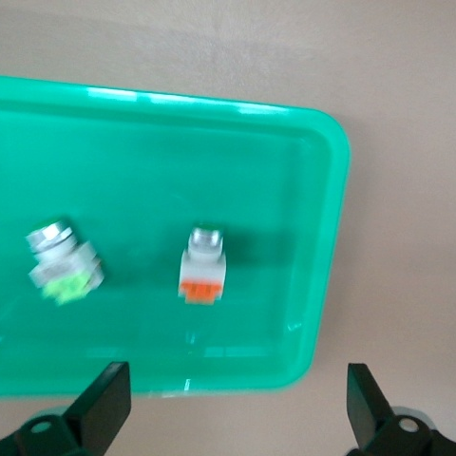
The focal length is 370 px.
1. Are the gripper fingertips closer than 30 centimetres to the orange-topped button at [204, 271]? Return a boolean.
true
